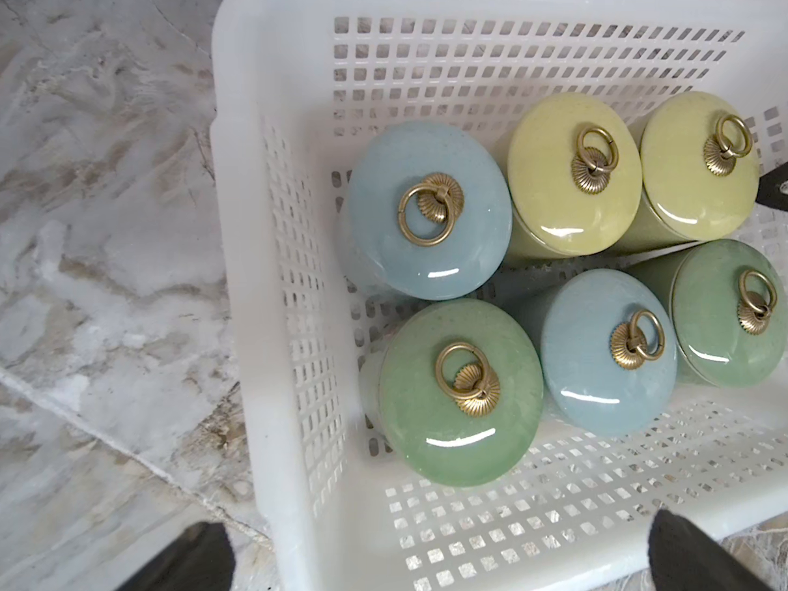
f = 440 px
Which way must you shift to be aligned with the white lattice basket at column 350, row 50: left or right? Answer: Left.
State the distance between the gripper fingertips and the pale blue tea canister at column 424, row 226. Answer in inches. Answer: 4.7 in.
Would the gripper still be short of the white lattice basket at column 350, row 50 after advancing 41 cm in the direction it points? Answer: No.
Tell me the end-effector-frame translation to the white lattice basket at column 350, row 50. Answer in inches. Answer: Left by 1.7 in, up by 3.5 in, forward by 6.8 in.
